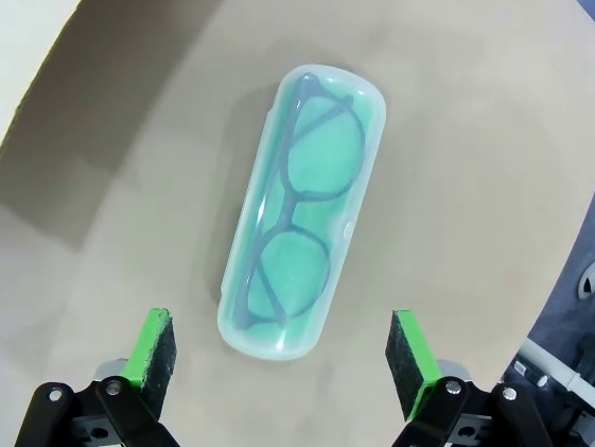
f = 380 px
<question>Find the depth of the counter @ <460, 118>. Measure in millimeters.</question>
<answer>228 millimeters.</answer>
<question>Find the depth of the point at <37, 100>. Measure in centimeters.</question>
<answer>18.7 centimeters from the camera.</answer>
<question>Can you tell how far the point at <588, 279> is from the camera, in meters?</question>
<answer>1.226 meters from the camera.</answer>
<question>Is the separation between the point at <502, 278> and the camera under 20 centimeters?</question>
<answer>no</answer>
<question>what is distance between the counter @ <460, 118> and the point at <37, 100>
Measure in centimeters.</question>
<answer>Around 26.7 centimeters, point to point.</answer>
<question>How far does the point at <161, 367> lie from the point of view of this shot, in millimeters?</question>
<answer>The point at <161, 367> sits about 113 millimeters away.</answer>
